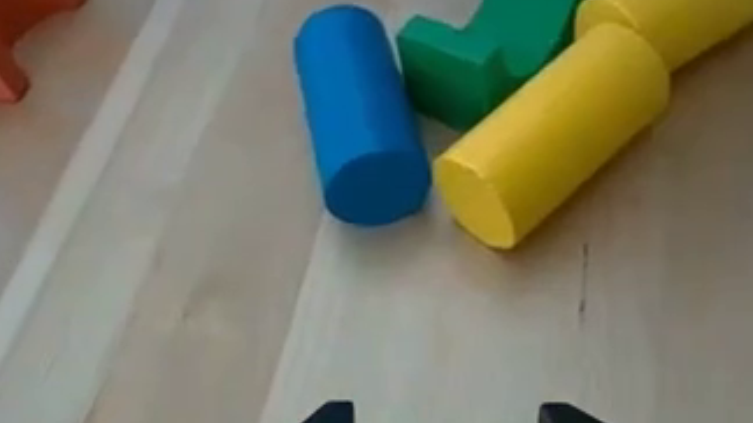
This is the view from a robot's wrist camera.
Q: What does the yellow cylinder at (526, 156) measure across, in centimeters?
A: 2.9 centimeters
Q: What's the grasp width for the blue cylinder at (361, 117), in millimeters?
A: Roughly 28 millimeters.
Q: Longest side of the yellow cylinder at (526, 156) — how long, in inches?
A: About 2.6 inches, I think.
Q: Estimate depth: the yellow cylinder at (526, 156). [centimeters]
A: The depth is 18.3 centimeters.
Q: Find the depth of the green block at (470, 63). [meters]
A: Looks like 0.203 meters.
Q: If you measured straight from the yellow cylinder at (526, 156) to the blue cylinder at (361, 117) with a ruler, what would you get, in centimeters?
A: ~4.4 centimeters
